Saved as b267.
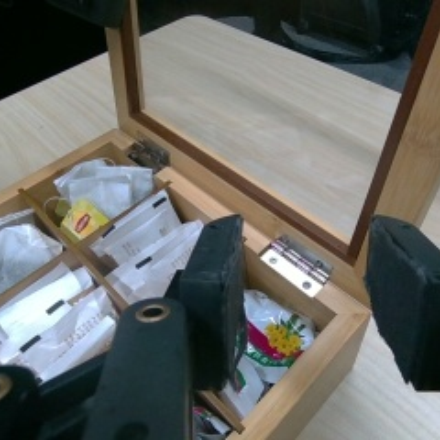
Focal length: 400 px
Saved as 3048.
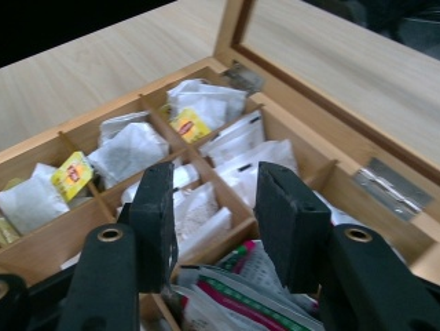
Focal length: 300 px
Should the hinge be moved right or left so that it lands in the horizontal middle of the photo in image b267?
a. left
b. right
a

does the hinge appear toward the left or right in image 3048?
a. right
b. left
a

